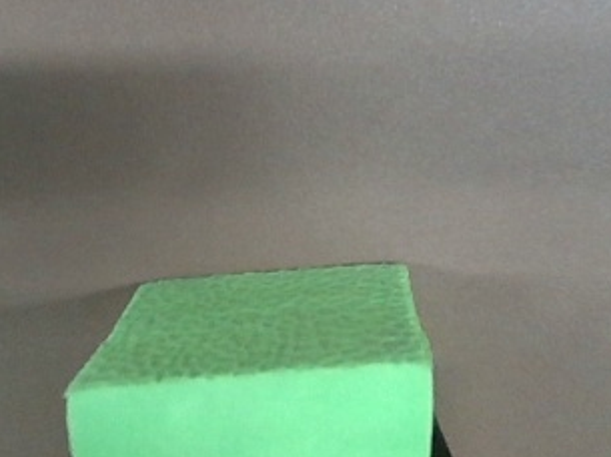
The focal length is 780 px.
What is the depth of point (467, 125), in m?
0.17
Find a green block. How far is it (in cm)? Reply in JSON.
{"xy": [251, 409], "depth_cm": 11.4}
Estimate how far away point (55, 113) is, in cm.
16.2
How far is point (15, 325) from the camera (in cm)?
17.3
